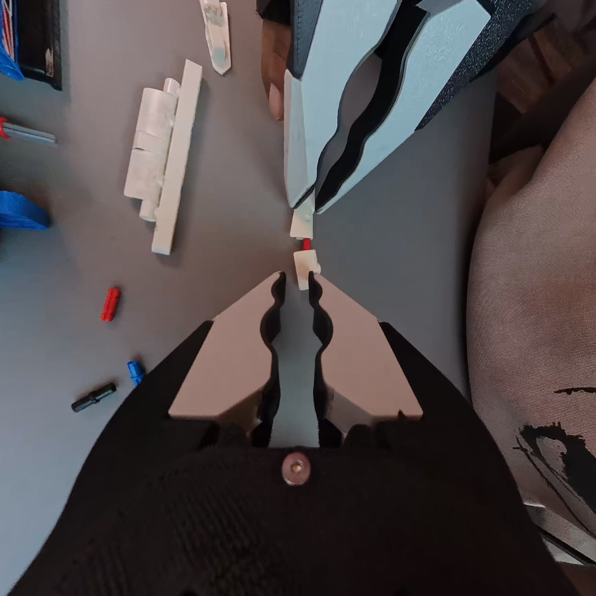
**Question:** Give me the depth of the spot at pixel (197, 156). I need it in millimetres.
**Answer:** 138 mm

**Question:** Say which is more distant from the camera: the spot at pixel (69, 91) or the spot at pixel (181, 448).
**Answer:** the spot at pixel (69, 91)

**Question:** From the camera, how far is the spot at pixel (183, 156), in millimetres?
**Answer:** 128 mm

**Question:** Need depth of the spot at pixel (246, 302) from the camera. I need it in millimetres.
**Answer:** 106 mm

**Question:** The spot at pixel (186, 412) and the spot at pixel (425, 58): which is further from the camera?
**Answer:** the spot at pixel (425, 58)

